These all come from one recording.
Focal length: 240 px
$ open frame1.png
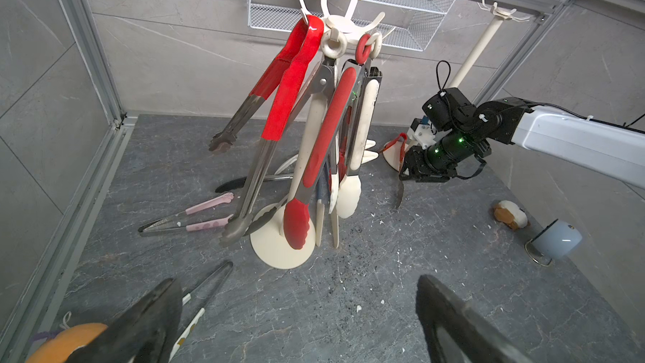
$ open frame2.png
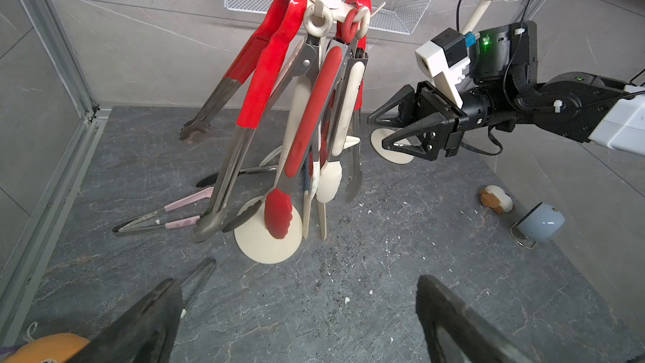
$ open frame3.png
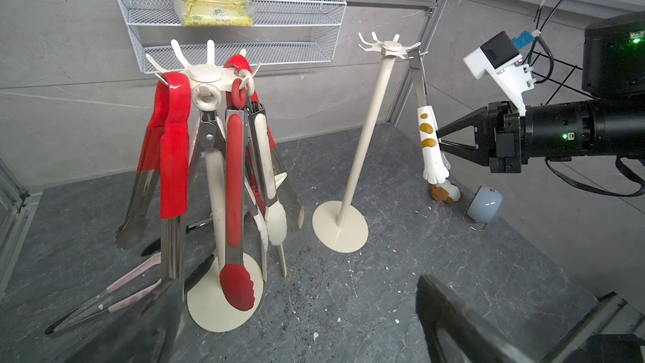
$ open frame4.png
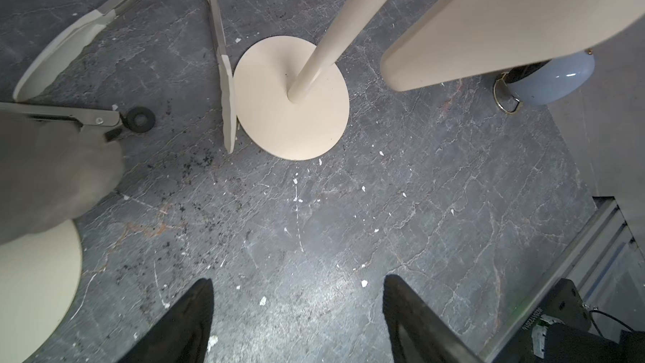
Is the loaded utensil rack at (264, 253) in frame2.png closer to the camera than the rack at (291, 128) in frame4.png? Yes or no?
no
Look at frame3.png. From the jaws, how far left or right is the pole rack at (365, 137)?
right 11.6 centimeters
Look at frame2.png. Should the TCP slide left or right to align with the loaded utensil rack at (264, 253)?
left
